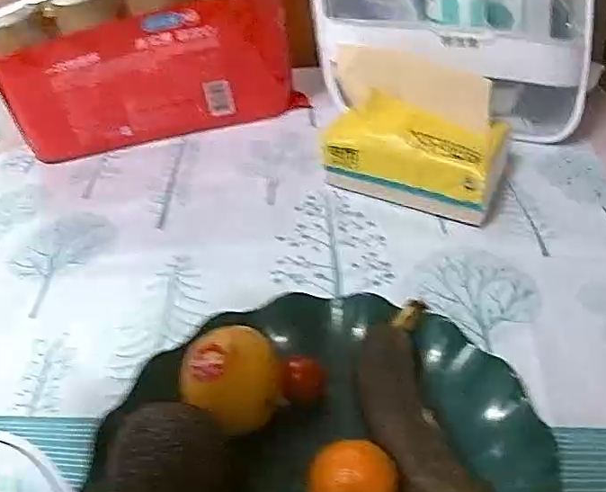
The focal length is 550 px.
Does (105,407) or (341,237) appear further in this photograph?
(341,237)

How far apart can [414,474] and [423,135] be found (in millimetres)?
263

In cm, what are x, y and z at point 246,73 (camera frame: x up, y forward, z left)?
(17.3, 52.8, 4.8)

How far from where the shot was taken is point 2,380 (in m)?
0.330

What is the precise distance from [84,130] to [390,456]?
0.453 meters

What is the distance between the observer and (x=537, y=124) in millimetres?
507

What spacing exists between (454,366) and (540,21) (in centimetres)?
34.5

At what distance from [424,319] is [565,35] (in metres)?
0.329

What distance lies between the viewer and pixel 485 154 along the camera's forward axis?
398mm

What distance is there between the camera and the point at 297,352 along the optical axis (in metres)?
0.313

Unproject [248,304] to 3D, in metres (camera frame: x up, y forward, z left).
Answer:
(-0.039, 0.365, 0.036)

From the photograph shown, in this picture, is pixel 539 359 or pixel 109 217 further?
pixel 109 217

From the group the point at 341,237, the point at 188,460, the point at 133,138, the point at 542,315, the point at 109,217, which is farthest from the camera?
the point at 133,138

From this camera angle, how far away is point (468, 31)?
0.440 metres

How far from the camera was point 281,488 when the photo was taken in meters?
0.253

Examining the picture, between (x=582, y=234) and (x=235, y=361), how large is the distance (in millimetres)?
309

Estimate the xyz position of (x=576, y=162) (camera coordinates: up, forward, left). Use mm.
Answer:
(98, 490, -267)

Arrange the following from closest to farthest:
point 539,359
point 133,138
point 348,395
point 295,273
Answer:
1. point 348,395
2. point 539,359
3. point 295,273
4. point 133,138

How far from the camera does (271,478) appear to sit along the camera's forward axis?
25.7 cm

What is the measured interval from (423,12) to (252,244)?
0.931ft

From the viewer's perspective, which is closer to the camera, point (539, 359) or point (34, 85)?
point (539, 359)

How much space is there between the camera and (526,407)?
0.262 metres

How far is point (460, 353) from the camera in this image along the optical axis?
0.293 meters
